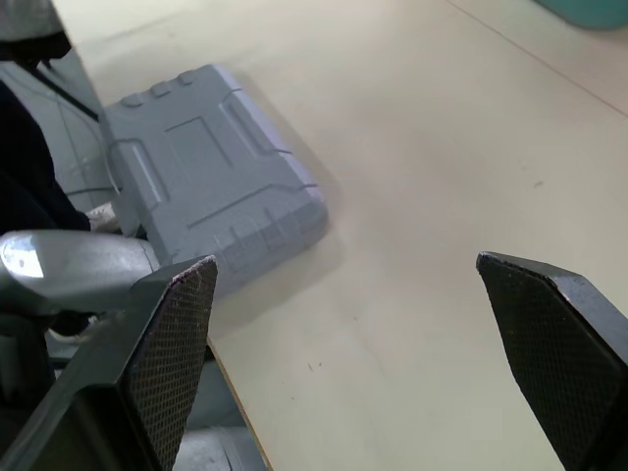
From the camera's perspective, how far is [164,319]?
0.07m

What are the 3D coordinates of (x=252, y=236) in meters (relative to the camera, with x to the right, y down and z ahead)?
(-0.040, -0.001, 0.252)

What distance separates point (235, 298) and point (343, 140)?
0.16 meters

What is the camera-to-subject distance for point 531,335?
7.8 centimetres

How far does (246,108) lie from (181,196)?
0.314ft

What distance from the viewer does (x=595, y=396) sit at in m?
0.06

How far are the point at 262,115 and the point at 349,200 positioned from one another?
0.328 ft

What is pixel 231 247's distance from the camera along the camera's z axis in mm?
249

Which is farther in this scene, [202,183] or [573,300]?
[202,183]

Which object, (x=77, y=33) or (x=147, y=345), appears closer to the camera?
(x=147, y=345)

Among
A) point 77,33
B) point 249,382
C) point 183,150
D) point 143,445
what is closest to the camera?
point 143,445

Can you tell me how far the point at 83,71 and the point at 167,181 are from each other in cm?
26.7

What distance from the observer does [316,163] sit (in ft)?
1.07

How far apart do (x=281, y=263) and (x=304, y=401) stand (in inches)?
3.72

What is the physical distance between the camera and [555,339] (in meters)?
0.07

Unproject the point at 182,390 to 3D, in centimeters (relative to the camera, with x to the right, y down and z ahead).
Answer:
(-2.6, 2.9, 7.4)

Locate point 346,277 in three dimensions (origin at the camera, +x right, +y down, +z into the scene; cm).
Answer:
(2.3, 2.8, 27.1)

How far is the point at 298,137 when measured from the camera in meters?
0.34

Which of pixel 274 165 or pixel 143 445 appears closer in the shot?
pixel 143 445

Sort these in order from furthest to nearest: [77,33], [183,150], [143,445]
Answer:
[77,33] → [183,150] → [143,445]

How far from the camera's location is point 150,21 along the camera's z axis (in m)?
0.47

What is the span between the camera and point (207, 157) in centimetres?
29.0

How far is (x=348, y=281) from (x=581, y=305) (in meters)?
0.21
